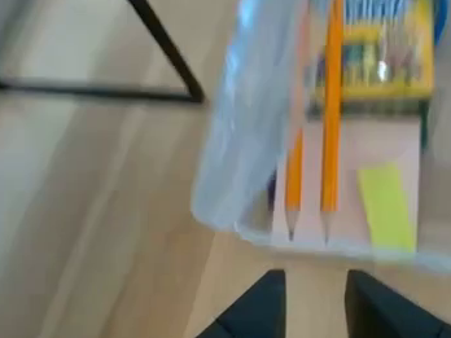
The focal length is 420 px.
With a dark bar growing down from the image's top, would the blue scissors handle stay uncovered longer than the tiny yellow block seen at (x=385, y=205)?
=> no
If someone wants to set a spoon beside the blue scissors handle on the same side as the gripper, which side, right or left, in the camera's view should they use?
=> left
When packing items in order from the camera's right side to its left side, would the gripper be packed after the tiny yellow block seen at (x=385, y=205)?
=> yes
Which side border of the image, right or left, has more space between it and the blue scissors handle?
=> left
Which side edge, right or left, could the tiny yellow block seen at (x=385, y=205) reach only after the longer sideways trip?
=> left
